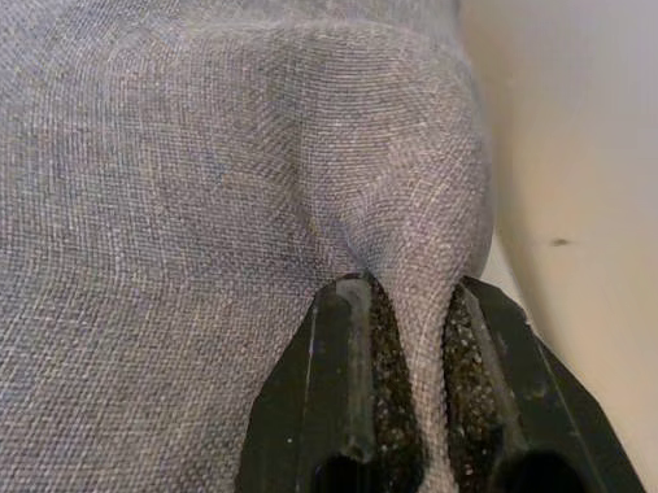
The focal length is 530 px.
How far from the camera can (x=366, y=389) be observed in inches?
2.52

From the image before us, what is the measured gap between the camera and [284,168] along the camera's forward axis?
0.349 ft

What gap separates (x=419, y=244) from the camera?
0.267ft

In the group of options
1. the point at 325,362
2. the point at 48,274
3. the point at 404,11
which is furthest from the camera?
the point at 404,11

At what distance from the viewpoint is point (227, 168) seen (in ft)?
0.34

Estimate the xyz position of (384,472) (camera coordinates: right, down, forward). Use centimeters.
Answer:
(0.6, 2.5, 5.9)

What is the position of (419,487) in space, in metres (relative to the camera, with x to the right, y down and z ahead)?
(0.011, 0.029, 0.064)

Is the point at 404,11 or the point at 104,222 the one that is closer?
the point at 104,222

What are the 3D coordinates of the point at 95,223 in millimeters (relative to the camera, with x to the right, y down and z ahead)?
(-41, -4, 93)

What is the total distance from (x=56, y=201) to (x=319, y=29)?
2.41 inches

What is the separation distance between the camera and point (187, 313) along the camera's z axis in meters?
0.09

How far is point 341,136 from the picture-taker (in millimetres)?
104

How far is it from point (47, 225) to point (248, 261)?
35 mm

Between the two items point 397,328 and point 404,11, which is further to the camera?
point 404,11

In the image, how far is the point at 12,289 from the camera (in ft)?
0.28

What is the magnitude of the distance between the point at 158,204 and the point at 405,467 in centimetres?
6.3

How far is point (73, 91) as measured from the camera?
4.00 inches

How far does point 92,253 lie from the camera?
91 millimetres

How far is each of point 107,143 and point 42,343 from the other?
0.04m

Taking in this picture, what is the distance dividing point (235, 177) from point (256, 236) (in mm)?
12

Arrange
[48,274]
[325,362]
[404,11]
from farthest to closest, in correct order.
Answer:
[404,11] → [48,274] → [325,362]

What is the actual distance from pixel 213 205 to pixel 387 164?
1.32 inches
